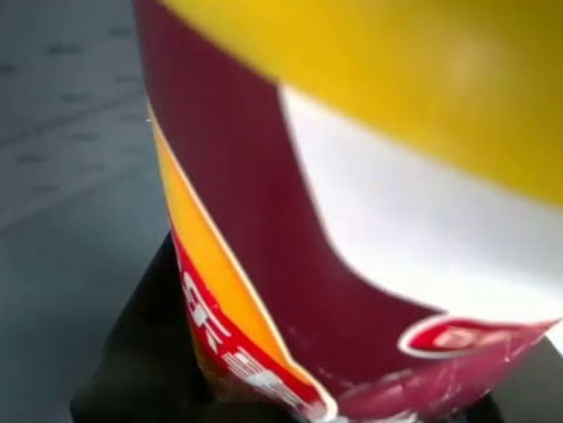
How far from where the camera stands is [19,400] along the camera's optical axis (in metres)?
0.170

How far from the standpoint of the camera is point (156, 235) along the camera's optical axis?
20.3cm

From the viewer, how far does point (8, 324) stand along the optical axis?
17.6cm

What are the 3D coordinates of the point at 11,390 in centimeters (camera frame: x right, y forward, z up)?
(-10.4, 17.0, -6.9)

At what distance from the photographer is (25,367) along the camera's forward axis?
17.4 centimetres

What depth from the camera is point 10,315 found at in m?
0.177

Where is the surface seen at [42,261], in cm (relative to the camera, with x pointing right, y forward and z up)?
(-9.9, 18.4, -2.1)

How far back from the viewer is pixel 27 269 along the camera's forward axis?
182 mm

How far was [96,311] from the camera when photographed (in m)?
0.190

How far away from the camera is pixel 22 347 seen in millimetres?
175

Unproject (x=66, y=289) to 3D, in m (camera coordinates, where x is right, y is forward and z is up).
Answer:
(-0.091, 0.187, -0.033)

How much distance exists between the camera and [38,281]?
183mm
